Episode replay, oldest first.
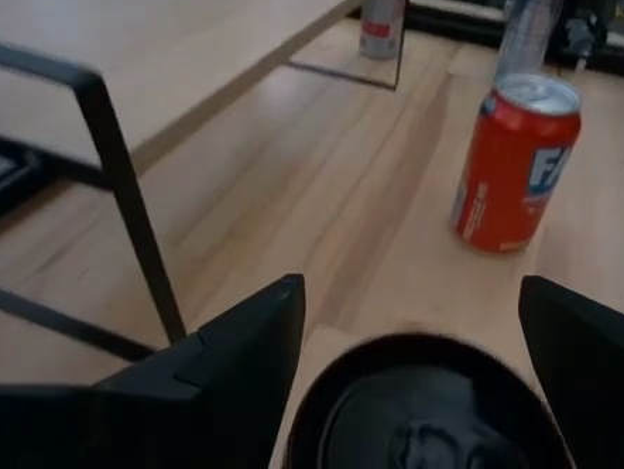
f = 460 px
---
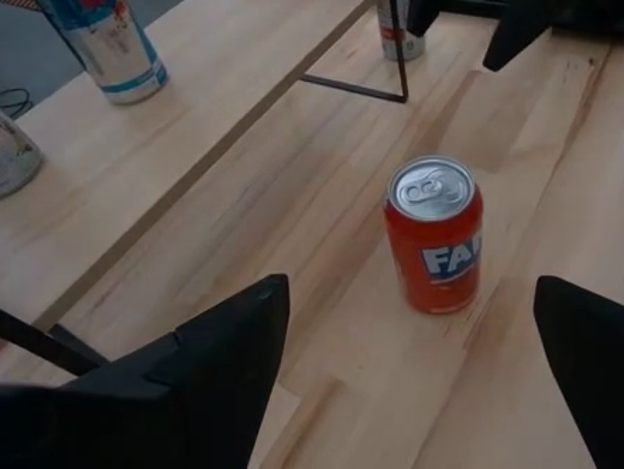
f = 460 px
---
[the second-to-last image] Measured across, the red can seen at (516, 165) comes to 6.3 centimeters.
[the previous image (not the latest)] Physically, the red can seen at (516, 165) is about 12.8 centimeters in length.
